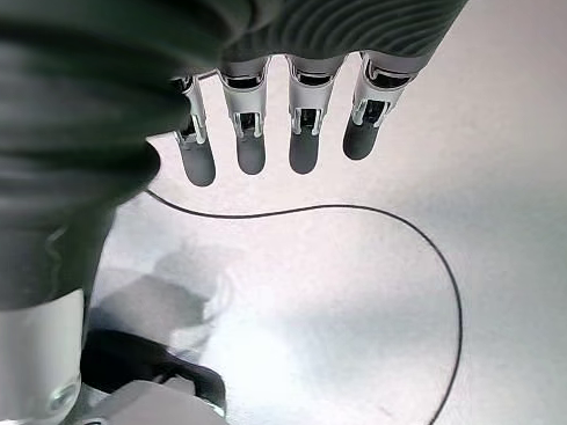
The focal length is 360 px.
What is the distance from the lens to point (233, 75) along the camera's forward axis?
0.415ft

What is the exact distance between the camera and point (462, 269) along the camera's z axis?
598 millimetres

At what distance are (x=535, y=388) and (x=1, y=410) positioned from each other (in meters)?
0.696

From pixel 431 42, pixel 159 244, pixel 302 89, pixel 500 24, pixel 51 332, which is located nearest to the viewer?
pixel 51 332

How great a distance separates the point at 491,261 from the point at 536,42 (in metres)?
0.504

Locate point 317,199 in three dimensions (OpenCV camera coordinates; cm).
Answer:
(5.1, -1.9, 57.1)

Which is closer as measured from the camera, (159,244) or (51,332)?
(51,332)

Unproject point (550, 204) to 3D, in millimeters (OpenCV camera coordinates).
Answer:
(482, -13, 687)

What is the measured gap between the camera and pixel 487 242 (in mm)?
629

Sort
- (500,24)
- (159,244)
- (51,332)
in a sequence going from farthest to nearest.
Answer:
(500,24) > (159,244) > (51,332)

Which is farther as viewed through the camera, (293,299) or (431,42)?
(293,299)

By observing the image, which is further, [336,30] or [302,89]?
[302,89]

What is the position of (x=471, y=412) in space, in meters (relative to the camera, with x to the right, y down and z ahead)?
(0.278, 0.297, 0.525)

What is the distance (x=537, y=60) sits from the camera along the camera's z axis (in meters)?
0.790

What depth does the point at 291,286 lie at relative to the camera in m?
0.519

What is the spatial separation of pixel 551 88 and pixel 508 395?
597 mm

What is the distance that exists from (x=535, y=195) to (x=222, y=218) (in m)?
0.566

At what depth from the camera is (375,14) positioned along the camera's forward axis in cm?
8.4

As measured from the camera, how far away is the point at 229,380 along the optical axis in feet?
1.499

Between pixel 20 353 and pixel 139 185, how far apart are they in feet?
0.142

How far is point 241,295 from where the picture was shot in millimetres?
497

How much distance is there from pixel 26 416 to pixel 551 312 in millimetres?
737

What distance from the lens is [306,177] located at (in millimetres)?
579
